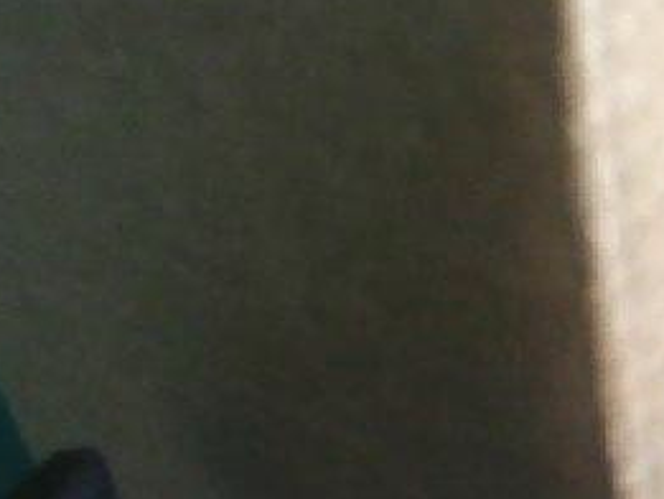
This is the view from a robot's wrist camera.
Report the depth value at the spot at 242,357.
Options: 64 millimetres | 116 millimetres | 208 millimetres

116 millimetres

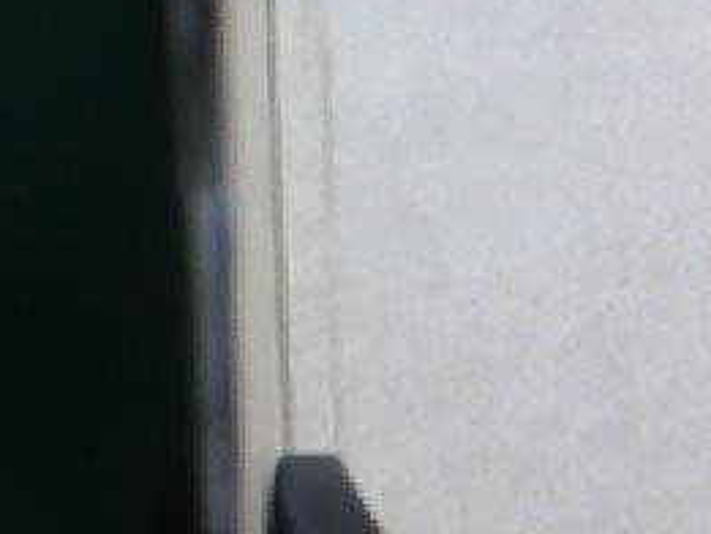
Report the depth value at the spot at 587,164.
Options: 179 millimetres | 266 millimetres

179 millimetres

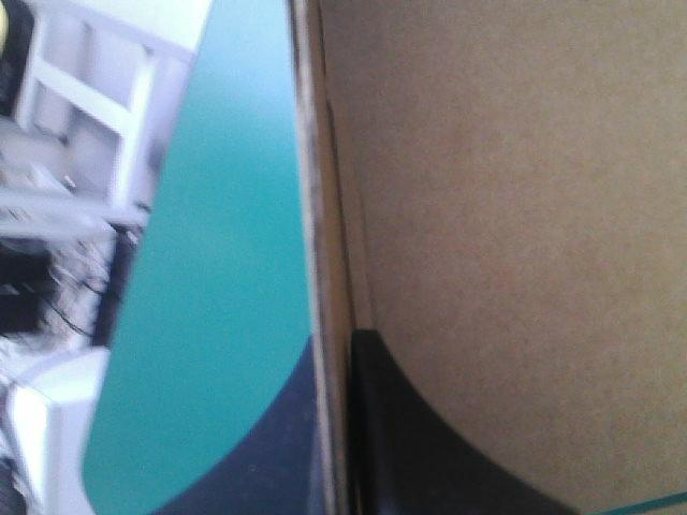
Report the depth value at the spot at 280,408.
Options: 21 millimetres | 85 millimetres | 42 millimetres

85 millimetres

